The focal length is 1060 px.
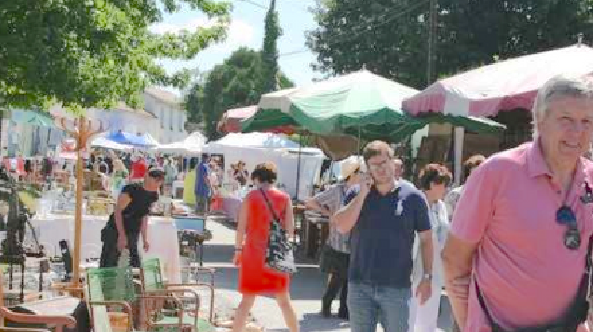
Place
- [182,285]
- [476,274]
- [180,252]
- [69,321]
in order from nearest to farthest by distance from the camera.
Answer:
[476,274] < [69,321] < [182,285] < [180,252]

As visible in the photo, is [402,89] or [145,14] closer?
[402,89]

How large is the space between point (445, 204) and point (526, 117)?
919 cm

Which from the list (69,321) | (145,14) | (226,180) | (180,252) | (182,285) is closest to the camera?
(69,321)

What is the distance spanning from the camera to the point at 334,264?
38.7 feet

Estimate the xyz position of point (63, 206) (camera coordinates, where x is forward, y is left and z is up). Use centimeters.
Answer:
(1876, 407, -70)

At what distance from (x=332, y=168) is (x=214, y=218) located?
700 cm

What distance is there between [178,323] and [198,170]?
23696 millimetres

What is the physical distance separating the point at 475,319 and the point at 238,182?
31218 millimetres

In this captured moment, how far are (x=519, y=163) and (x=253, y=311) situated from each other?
370 inches

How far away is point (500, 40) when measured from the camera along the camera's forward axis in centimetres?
3357

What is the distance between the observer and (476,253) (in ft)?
13.3

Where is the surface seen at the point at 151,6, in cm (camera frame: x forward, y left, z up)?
(2149, 293, 324)

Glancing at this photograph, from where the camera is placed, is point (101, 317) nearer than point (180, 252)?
Yes

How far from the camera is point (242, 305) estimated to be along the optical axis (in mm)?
9388

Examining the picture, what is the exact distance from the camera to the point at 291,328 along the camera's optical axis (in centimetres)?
981

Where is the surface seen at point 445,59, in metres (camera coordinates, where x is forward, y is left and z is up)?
(34.24, -4.87, 3.47)

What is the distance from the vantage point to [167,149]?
163ft

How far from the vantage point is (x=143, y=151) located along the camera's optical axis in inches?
2578

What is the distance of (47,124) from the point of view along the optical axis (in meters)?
41.3

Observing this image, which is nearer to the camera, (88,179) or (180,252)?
(180,252)

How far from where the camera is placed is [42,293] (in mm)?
9919

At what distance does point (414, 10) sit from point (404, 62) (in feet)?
6.52
